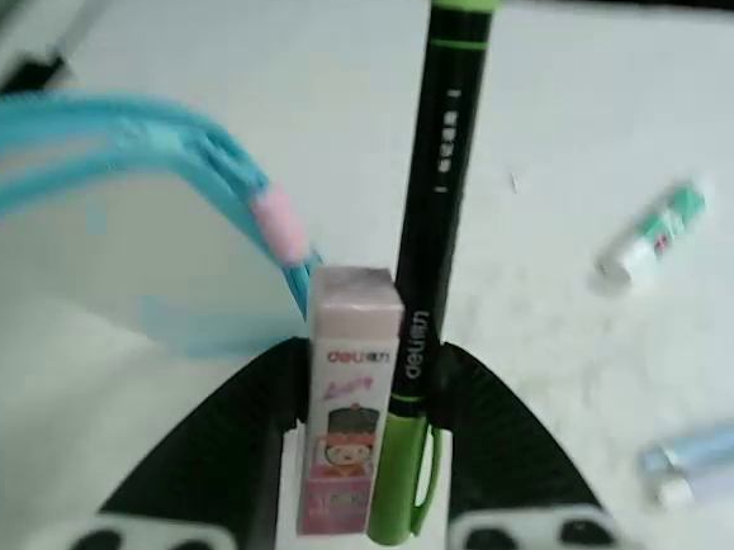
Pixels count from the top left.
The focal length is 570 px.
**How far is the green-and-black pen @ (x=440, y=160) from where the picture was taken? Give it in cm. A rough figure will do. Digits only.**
11

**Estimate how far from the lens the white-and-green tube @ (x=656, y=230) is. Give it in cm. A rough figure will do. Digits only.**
36

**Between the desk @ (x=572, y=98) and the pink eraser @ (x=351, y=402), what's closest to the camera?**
pink eraser

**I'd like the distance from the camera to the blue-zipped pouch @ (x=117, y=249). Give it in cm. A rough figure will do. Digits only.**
47

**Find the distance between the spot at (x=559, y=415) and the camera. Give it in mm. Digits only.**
316

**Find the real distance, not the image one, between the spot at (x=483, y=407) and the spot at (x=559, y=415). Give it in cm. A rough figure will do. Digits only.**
23

